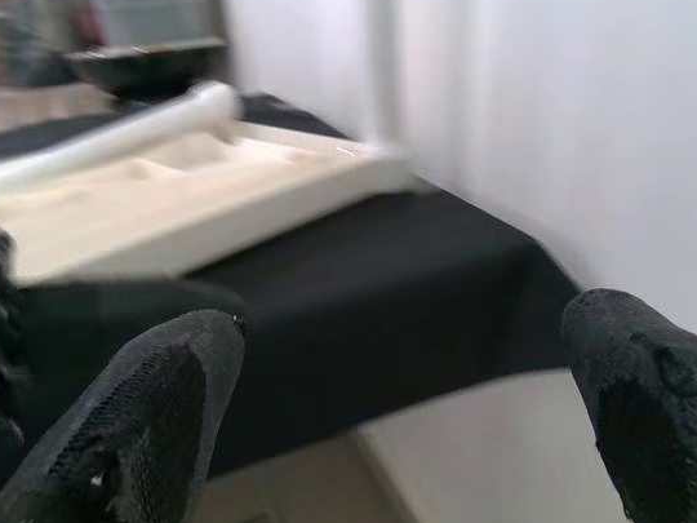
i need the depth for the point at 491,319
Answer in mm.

401 millimeters

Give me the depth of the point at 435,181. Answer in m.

0.519 meters

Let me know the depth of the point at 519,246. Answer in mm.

385 millimeters

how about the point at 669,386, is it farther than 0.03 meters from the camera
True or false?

True

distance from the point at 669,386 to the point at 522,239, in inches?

13.3 inches

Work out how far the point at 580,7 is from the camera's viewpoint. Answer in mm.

325 millimeters

